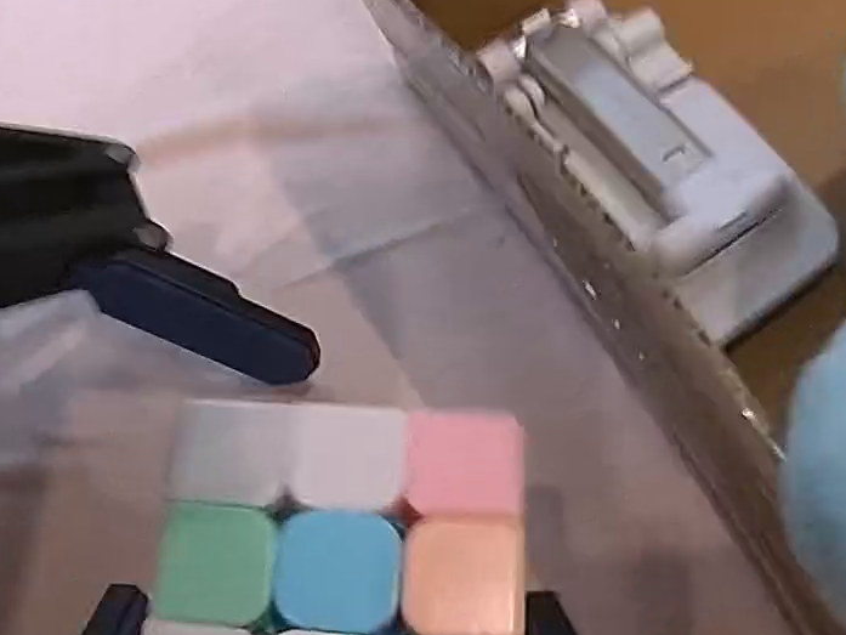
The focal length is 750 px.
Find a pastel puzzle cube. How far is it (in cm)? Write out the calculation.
Location: (338, 580)
Edge pixels: (157, 571), (522, 593)
Apparent span = √((522 − 157)² + (593 − 571)²) = 366 px
Actual span ≈ 5.7 cm
Distance from the camera = focal length × actual span ÷ apparent span = 750 × 5.7 ÷ 366 = 11.7 cm
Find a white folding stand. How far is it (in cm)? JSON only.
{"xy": [658, 175], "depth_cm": 16.0}
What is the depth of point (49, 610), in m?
0.156
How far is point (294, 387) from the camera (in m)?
0.174
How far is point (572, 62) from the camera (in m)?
0.174
